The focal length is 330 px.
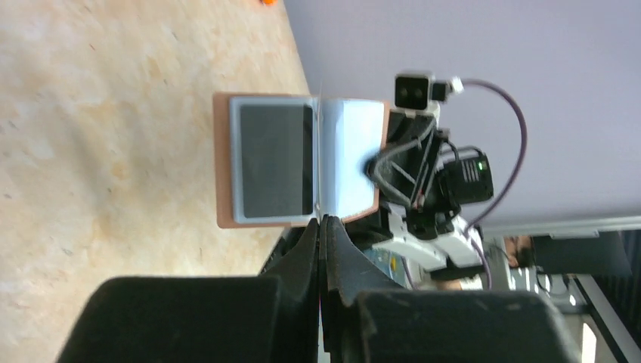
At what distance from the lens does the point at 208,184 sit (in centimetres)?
36.7

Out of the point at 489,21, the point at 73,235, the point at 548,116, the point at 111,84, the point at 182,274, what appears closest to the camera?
the point at 73,235

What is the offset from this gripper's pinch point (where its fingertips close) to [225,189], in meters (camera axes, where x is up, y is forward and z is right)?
(0.013, 0.096, -0.075)

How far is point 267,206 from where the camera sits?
25.5cm

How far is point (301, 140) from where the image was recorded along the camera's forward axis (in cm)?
25.4

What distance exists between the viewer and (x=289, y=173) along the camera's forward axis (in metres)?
0.26

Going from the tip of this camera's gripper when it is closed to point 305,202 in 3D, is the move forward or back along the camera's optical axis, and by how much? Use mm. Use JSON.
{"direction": "forward", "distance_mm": 115}

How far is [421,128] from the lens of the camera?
340 mm

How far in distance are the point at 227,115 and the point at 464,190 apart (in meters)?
0.30

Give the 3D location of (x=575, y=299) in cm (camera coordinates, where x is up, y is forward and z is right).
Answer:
(-145.6, 397.1, 307.2)

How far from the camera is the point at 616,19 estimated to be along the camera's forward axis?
58.1 centimetres

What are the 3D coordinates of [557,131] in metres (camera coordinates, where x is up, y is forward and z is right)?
(0.108, 0.695, 0.498)

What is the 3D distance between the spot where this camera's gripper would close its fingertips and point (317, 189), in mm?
117

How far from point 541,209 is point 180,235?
2.705 ft

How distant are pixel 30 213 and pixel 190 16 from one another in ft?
0.91

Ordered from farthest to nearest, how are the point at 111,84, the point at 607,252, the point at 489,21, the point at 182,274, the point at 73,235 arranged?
the point at 607,252 > the point at 489,21 > the point at 182,274 > the point at 111,84 > the point at 73,235

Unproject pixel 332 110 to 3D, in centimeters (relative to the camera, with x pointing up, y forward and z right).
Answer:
(5.4, 25.2, 0.5)

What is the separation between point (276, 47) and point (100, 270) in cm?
47.4

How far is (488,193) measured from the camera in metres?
0.39

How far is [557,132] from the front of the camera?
697 millimetres

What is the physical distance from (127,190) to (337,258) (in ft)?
0.79

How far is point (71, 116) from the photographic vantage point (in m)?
0.23

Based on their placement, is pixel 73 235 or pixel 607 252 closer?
pixel 73 235

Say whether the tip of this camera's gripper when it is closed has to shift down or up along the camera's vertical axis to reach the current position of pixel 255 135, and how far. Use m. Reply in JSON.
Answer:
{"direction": "up", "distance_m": 0.053}

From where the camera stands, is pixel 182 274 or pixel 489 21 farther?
pixel 489 21

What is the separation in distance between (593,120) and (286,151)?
72.6 cm

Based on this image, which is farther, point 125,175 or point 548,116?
point 548,116
